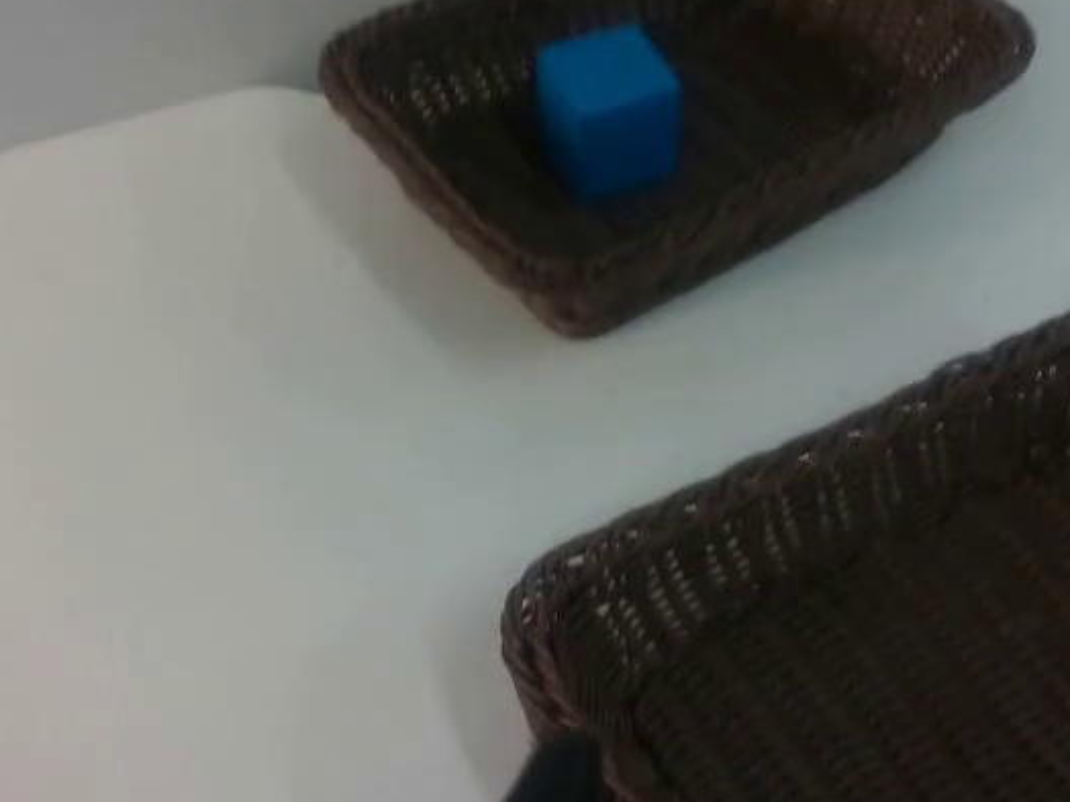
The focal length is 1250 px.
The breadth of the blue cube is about 6 centimeters.
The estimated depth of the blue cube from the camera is 55 centimeters.
